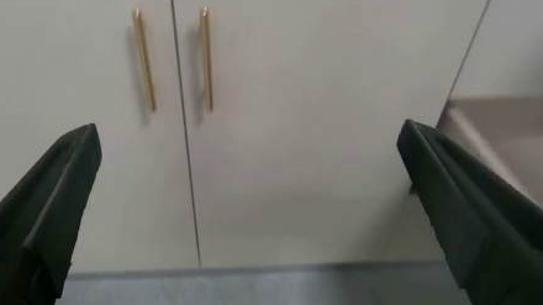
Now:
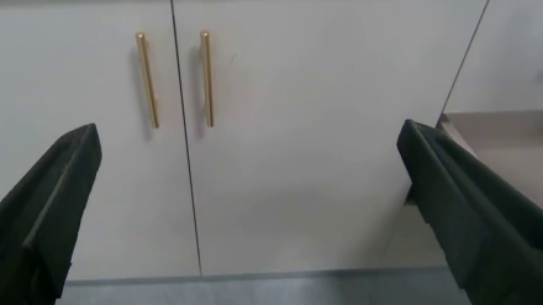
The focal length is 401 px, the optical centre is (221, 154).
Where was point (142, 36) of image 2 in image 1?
[139, 14]
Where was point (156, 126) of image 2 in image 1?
[153, 113]
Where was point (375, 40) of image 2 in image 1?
[381, 20]
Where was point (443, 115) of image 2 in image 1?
[450, 101]
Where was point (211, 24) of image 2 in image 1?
[210, 1]
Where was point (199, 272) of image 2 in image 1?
[198, 265]
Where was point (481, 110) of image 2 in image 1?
[490, 95]
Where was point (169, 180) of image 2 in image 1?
[168, 169]
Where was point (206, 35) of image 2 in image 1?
[205, 14]
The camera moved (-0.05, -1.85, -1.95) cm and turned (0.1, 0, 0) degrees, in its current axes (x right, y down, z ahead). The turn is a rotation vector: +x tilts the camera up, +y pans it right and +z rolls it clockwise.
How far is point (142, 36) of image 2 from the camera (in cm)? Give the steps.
Match in image 1: (139, 14)
Lens distortion: small
Corrected for the turn = (139, 14) rotated by (-0.1, 0, 0) degrees = (139, 15)
Disparity in y = 15 − 36 = -21 px
Pixels from centre = 15 − 154 = -139 px
Depth = (focal length × move down − pixels from centre × move ahead) ÷ disparity = (401 × (-1.85) − (-139) × (-1.95)) ÷ (-21) = (-741.85 − 271.05) ÷ (-21) = -1012.9 ÷ (-21) = 48.2 cm
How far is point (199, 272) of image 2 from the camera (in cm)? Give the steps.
Match in image 1: (198, 265)
Lens distortion: small
Corrected for the turn = (198, 265) rotated by (-0.1, 0, 0) degrees = (198, 266)
Disparity in y = 266 − 272 = -6 px, too small to triangulate
Depth by eye ≈ 86.3 cm
